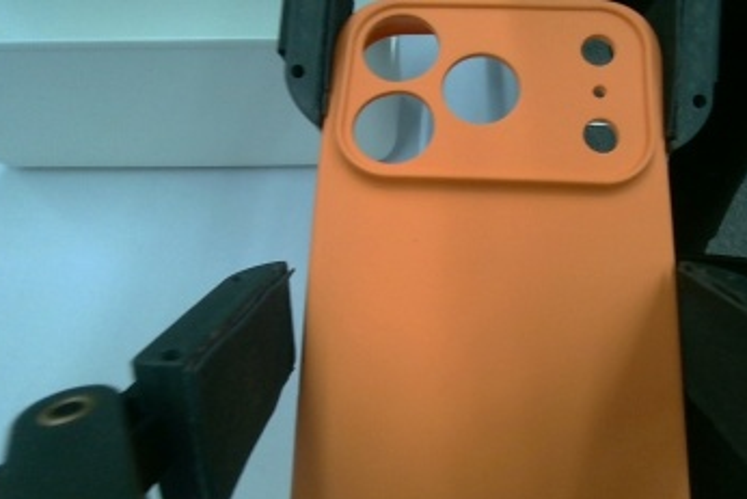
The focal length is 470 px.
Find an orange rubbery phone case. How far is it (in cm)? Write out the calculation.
Position in the image: (491, 394)
Opposite edges: (311, 259), (672, 259)
Size in the image = 672 - 311 = 361 px
Physical size ≈ 7.6 cm
Distance from the camera = focal length · physical size / size in the image = 470 · 7.6 / 361 = 9.9 cm
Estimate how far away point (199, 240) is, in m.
0.270
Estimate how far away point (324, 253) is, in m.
0.100
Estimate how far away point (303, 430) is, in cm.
9.6
